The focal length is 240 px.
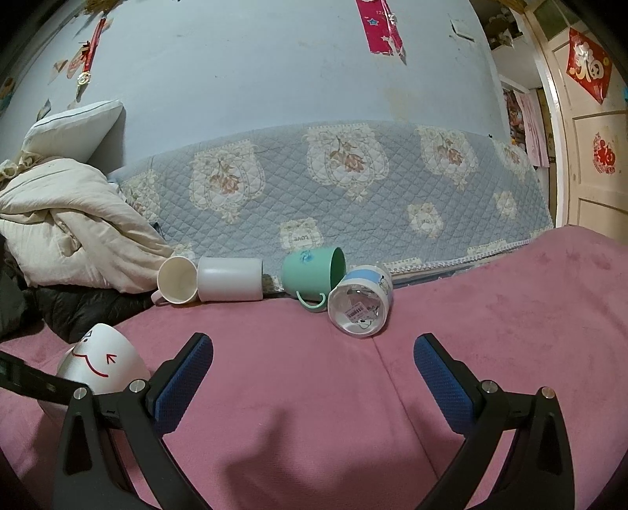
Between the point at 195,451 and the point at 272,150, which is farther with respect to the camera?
the point at 272,150

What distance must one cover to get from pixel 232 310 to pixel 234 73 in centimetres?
66.3

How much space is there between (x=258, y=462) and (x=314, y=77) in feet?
2.593

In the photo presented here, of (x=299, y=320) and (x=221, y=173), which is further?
(x=221, y=173)

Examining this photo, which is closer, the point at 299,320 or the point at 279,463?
the point at 279,463

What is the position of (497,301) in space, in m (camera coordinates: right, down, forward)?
(0.281, 0.056, 0.286)

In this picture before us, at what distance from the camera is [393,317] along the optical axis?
13.18 inches

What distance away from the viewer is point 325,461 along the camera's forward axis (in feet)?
0.427

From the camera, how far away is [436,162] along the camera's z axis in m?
0.519

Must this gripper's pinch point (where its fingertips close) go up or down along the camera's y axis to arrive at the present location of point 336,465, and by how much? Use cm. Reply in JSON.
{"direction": "down", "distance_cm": 10.5}

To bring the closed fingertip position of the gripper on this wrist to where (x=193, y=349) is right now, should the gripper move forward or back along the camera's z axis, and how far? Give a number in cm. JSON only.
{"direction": "back", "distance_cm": 4.0}

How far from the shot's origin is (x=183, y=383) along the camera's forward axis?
0.247ft

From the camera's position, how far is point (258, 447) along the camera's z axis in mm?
141

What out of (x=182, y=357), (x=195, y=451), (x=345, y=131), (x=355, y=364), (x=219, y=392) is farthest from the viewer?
(x=345, y=131)

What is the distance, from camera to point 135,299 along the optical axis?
1.136ft

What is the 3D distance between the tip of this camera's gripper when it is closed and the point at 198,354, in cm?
6.4

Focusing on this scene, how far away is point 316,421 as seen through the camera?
17.0cm

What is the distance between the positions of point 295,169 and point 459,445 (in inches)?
21.84

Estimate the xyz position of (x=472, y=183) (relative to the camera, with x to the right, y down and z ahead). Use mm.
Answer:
(430, -219, 519)

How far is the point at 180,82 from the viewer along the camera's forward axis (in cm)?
50.7

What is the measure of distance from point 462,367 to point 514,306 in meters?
0.298

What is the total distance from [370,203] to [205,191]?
1.282ft

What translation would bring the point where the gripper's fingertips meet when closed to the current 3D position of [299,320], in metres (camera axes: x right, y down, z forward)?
(-0.021, 0.043, 0.211)

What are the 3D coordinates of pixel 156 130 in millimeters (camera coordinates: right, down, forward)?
(-488, -419, 548)

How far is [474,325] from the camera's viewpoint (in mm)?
251

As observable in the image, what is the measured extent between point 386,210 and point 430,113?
0.396 metres

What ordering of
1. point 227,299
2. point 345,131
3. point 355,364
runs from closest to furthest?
1. point 355,364
2. point 227,299
3. point 345,131
